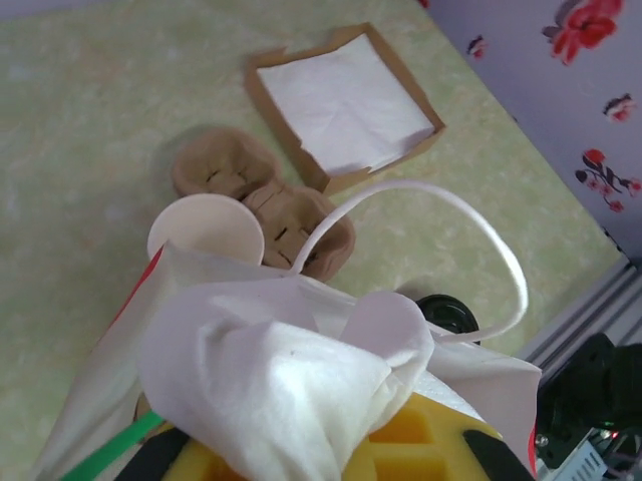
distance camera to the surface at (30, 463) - 34.5 cm
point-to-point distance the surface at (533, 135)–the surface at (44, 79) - 77.8 cm
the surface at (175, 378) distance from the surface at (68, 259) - 42.9 cm
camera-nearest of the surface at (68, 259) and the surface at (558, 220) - The surface at (68, 259)
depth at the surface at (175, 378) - 5.9 cm
